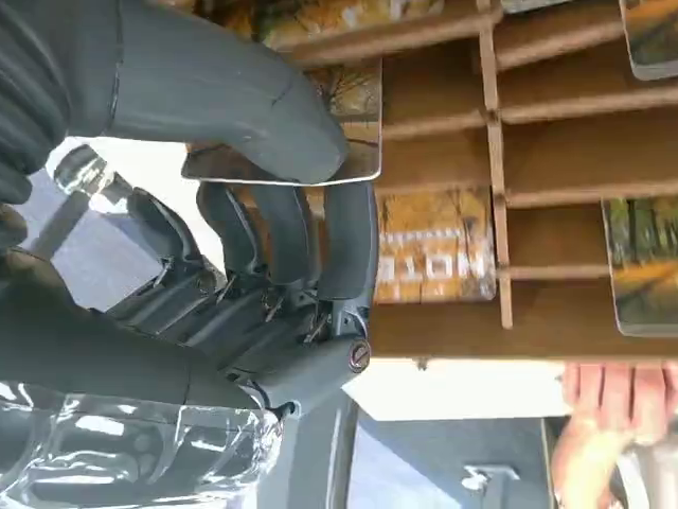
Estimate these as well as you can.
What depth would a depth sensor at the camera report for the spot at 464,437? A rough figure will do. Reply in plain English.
253 cm, roughly.

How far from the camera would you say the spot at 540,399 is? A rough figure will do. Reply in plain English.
Estimated at 51 cm.

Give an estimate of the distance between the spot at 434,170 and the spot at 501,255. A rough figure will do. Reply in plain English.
Straight line: 4 cm.

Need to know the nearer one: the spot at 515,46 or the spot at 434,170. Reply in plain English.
Going with the spot at 515,46.

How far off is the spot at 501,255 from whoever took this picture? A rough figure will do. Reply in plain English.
17 cm.

